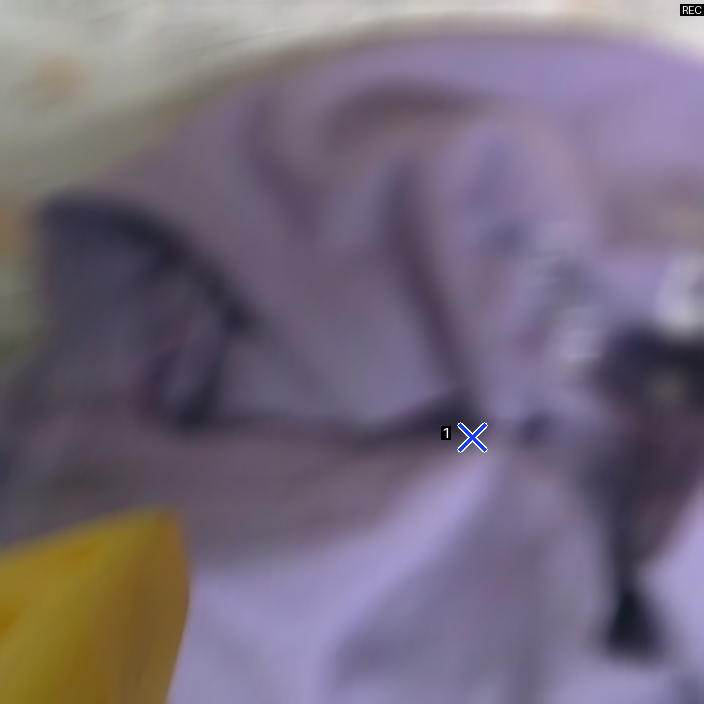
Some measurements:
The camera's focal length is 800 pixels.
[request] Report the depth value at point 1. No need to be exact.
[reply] approx. 181 mm
